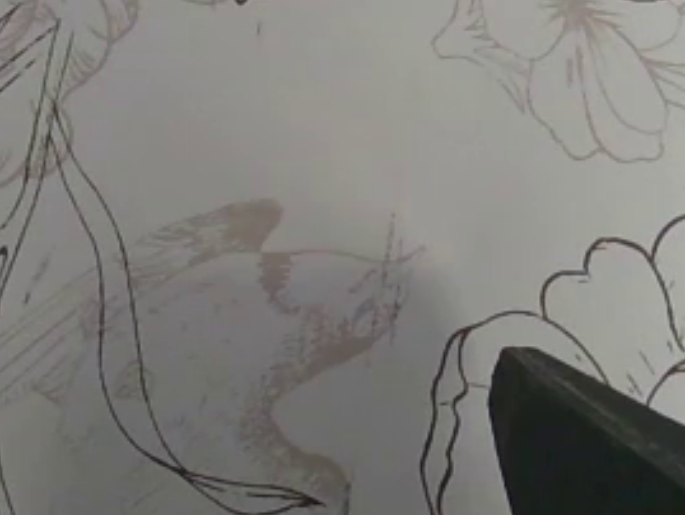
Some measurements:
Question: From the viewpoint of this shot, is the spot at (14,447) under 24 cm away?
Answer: yes

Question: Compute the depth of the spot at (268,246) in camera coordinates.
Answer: about 16.9 cm

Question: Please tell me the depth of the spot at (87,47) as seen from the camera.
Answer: about 17.1 cm

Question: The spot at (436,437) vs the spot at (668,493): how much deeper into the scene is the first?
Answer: about 7.0 cm

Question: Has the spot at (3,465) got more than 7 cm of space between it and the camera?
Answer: yes

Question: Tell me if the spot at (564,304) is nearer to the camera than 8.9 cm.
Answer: no

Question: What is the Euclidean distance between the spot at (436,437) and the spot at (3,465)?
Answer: about 7.1 cm

